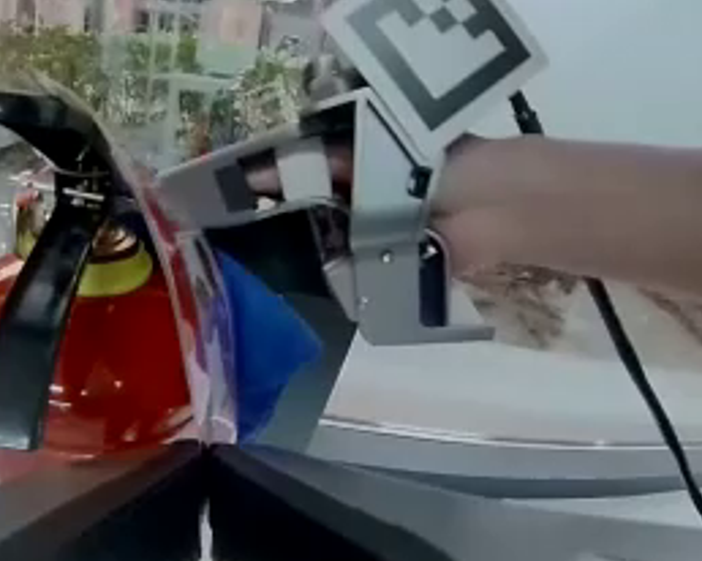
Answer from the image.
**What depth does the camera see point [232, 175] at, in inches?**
roughly 6.3 in

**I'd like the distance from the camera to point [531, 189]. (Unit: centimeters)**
roughly 17.5 cm

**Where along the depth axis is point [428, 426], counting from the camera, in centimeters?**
roughly 66.7 cm

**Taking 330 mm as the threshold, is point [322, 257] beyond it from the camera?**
no

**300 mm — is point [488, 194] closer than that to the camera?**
yes

